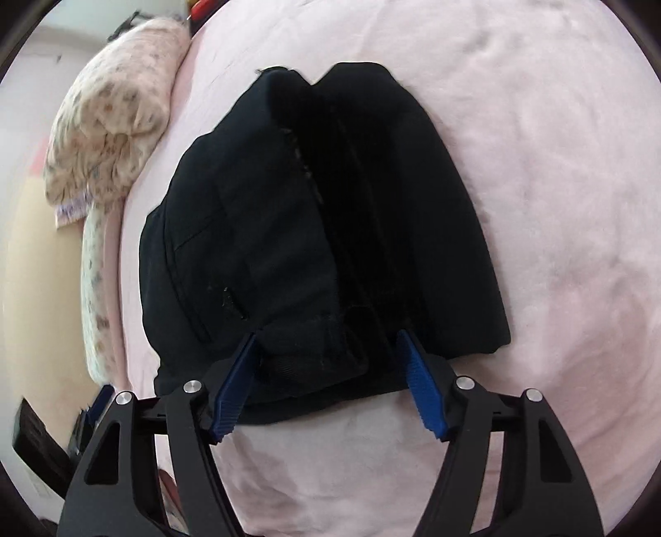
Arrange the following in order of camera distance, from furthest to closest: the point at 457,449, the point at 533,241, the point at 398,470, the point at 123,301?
the point at 123,301 > the point at 398,470 > the point at 533,241 > the point at 457,449

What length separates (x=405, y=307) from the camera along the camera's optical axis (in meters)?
0.12

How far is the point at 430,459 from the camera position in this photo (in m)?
0.12

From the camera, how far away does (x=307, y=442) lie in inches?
6.77

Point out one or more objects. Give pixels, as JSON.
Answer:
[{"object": "pants", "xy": [313, 215]}]

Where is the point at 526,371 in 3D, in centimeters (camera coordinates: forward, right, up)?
(10.2, 10.9, -5.7)

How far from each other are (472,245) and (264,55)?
373mm

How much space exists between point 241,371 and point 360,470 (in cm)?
13.8

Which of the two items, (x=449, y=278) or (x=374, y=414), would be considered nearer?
(x=449, y=278)

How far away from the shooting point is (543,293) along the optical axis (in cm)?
10.2

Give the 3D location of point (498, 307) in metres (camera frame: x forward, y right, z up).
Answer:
(0.103, 0.081, -0.018)

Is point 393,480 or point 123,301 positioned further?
point 123,301

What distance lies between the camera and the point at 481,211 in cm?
12.5

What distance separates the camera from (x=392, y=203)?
0.12 metres

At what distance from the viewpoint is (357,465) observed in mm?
148

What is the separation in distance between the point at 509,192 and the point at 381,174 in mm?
77

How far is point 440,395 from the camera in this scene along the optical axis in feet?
0.22
